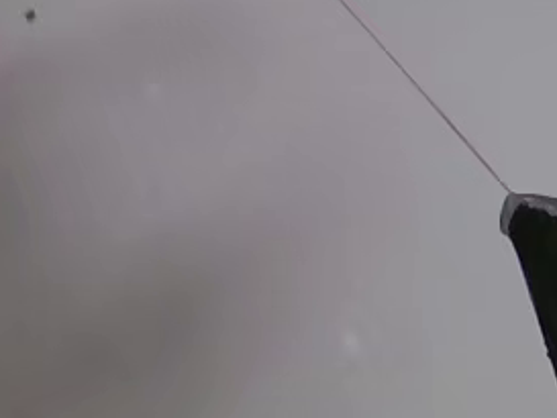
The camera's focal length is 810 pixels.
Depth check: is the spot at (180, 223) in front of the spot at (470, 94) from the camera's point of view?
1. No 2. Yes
2
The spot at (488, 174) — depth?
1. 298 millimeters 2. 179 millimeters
1
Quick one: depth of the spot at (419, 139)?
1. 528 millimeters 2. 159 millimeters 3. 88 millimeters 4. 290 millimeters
4
